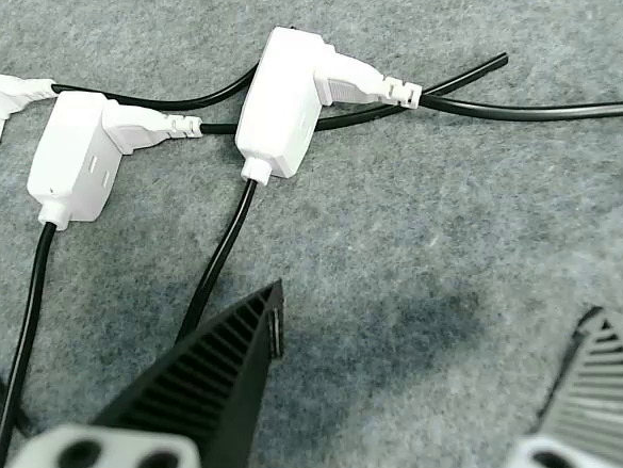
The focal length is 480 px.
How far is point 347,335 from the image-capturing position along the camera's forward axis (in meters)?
0.16

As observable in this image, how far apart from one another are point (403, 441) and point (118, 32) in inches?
9.14

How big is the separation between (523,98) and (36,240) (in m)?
0.21

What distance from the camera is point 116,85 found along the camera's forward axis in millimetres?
232

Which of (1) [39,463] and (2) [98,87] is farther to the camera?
(2) [98,87]

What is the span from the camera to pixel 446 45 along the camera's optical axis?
20.1 centimetres

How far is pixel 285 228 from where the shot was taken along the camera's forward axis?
18.3 cm

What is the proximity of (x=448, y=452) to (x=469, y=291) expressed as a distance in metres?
0.05

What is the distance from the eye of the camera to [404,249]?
0.17 metres

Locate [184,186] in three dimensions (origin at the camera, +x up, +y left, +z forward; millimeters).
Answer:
(20, 53, 201)

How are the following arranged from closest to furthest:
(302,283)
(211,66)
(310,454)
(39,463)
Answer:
(39,463)
(310,454)
(302,283)
(211,66)

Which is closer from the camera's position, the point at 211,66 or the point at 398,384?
the point at 398,384

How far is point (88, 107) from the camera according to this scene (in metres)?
0.20

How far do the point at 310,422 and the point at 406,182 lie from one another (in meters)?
0.09

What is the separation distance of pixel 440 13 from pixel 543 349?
0.472 feet

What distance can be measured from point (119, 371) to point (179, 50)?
150mm

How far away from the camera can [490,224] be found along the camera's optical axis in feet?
0.55

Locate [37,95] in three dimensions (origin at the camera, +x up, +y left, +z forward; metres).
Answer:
(0.067, 0.132, 0.230)

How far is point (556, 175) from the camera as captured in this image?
0.17 m

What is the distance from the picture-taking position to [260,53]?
0.22 metres

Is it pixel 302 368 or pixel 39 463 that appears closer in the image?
pixel 39 463

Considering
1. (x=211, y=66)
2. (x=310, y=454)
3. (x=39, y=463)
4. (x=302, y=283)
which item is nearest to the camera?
(x=39, y=463)

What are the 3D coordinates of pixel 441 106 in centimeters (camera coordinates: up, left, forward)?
(4.8, -4.9, 18.2)
